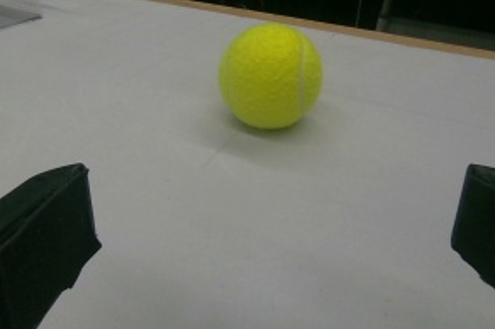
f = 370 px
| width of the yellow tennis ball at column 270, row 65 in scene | 6.3 cm |
